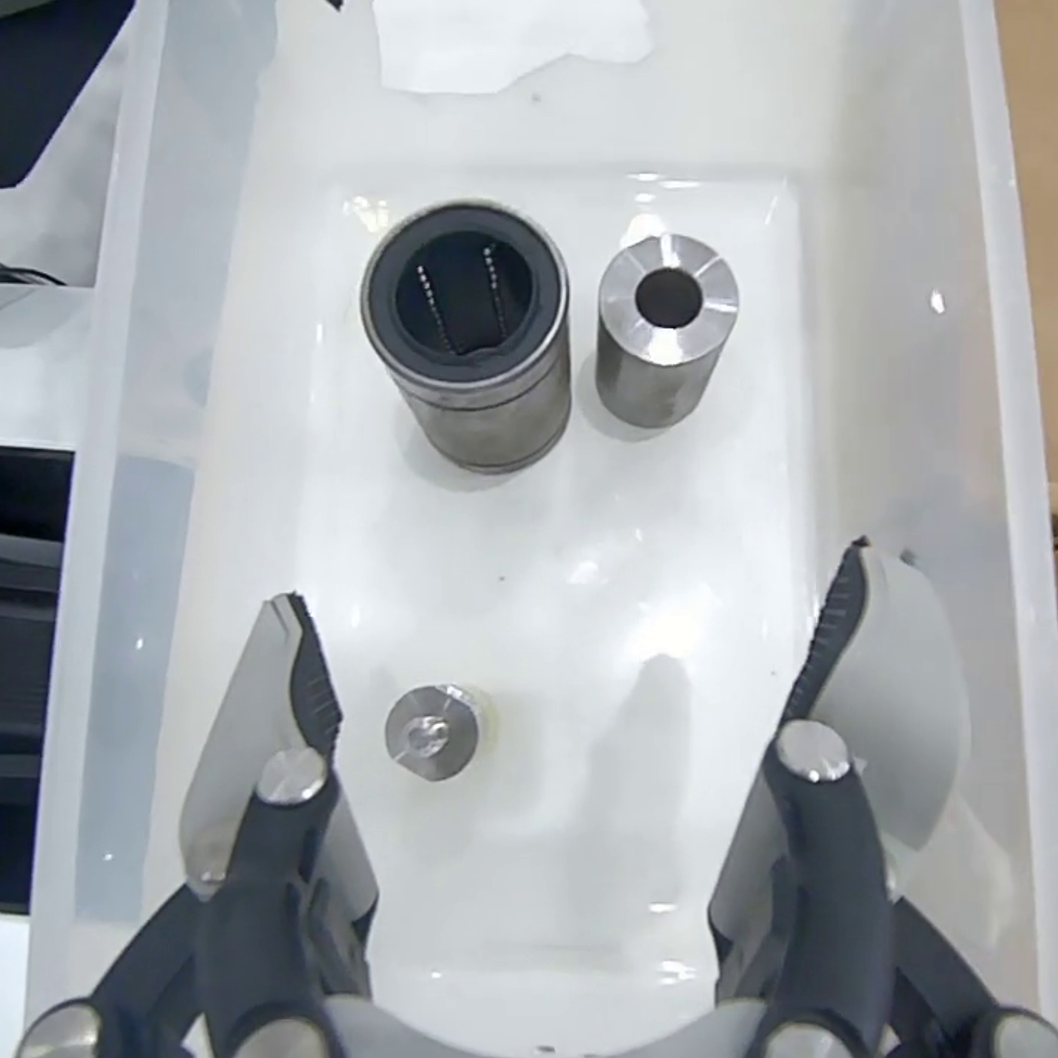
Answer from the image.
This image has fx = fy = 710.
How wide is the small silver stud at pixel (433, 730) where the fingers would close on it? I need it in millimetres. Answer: Approx. 27 millimetres
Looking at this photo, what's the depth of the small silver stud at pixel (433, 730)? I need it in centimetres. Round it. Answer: Approx. 19 centimetres
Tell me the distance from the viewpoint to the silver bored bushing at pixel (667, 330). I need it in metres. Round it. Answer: Approx. 0.19 metres
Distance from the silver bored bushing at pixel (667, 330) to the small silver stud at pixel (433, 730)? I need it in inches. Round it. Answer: Approx. 5 inches
